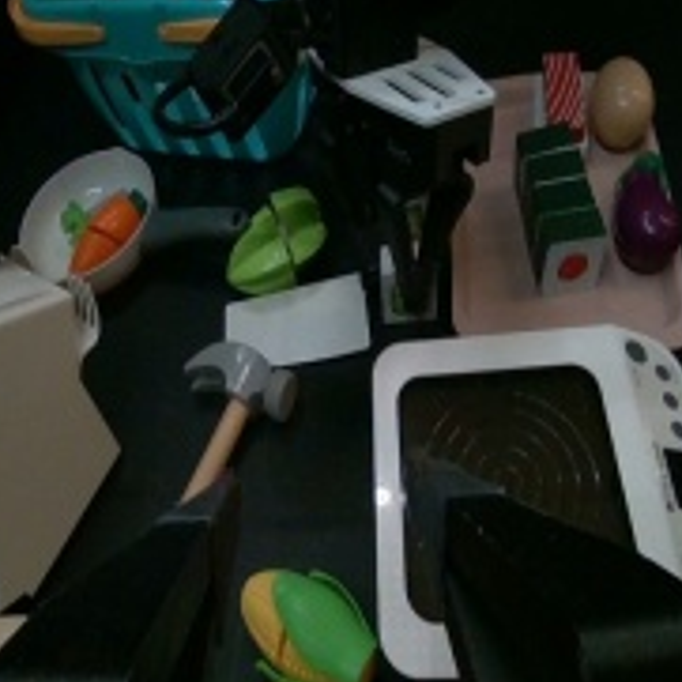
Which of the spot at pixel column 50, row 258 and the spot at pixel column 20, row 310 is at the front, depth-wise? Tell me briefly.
That would be the spot at pixel column 20, row 310.
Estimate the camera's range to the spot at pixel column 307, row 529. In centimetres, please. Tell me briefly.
I'd estimate 33.2cm.
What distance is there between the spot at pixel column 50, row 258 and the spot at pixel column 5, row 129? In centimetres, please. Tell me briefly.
About 17.3cm, straight-line.
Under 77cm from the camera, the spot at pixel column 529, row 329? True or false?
true
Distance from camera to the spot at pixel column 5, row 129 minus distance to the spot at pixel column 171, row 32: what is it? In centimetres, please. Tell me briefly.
The spot at pixel column 5, row 129 is farther by 17.6cm.
